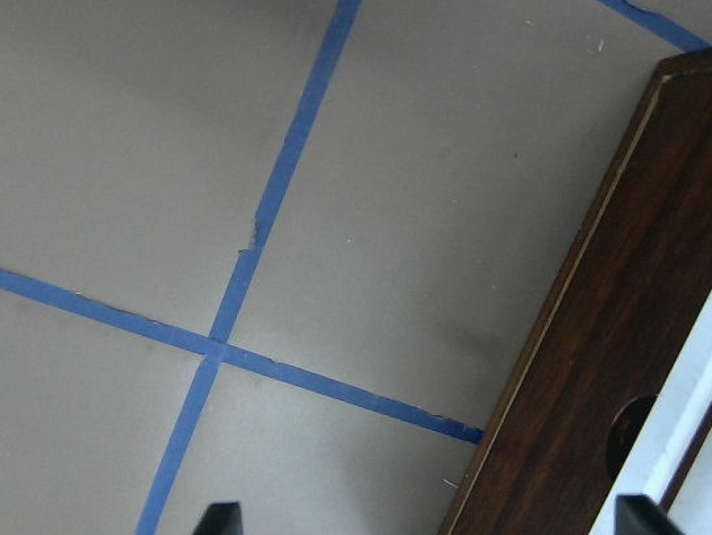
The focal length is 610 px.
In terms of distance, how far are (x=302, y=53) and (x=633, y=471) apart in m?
0.228

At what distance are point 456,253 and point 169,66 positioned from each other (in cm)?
16.8

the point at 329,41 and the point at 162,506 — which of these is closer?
the point at 329,41

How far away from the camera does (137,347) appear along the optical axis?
0.311 meters

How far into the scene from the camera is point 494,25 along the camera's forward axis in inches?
11.96

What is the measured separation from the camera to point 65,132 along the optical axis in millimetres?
287

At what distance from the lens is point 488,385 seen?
13.52 inches

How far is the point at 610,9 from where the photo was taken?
31.0cm

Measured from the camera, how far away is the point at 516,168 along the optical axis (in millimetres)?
320

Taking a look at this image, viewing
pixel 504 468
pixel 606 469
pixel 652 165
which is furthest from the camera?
pixel 504 468

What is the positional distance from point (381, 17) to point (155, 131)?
120mm

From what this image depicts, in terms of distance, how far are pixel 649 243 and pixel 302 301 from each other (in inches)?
6.71

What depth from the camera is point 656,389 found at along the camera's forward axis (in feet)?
0.768

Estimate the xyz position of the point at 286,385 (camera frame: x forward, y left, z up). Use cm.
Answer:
(32.7, 3.7, -6.3)

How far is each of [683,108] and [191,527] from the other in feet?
1.092

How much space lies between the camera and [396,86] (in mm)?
303

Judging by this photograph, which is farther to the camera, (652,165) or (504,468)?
(504,468)

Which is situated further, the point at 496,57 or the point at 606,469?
the point at 496,57

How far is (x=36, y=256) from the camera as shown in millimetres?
296

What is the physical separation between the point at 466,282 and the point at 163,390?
169 mm

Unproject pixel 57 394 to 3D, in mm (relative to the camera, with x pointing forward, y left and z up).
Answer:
(311, 150, -64)

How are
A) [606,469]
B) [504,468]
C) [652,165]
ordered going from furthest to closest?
[504,468] → [652,165] → [606,469]

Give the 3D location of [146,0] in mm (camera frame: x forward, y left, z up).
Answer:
(281, 94, 120)
